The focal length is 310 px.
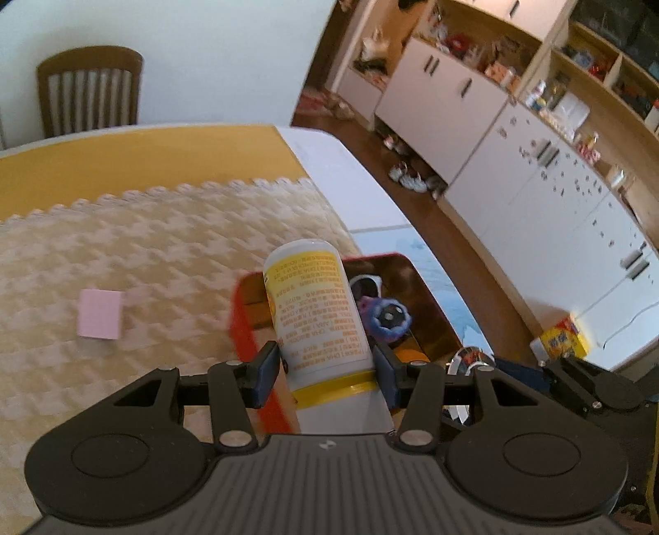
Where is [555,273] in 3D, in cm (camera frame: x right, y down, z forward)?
(132.5, -0.8, 142.6)

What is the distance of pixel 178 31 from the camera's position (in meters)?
0.702

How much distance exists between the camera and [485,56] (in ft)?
5.395

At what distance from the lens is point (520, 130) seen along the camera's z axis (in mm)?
1406

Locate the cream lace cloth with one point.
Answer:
[156, 246]

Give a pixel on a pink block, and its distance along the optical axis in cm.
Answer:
(99, 313), 20.8 cm

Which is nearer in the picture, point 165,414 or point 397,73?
point 165,414

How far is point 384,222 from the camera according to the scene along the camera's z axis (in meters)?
0.450

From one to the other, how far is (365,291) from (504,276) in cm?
178.4

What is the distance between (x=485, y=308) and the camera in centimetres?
158.7

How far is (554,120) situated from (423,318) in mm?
1846

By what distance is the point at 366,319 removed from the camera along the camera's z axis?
0.270 m

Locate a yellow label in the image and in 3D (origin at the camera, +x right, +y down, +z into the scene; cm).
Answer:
(314, 312), at (-0.5, 1.6, 13.4)

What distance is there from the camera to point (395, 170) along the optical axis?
2.028 m

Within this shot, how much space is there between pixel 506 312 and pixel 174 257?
1853mm

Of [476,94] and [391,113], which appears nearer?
[476,94]

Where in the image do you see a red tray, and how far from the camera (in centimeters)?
(241,324), 22.3 centimeters

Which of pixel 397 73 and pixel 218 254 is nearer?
pixel 218 254

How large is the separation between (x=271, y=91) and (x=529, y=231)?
1.571 metres

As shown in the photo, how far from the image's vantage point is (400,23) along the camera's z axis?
2.091 m

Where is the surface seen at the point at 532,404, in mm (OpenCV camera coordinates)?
(56, 35, 65)
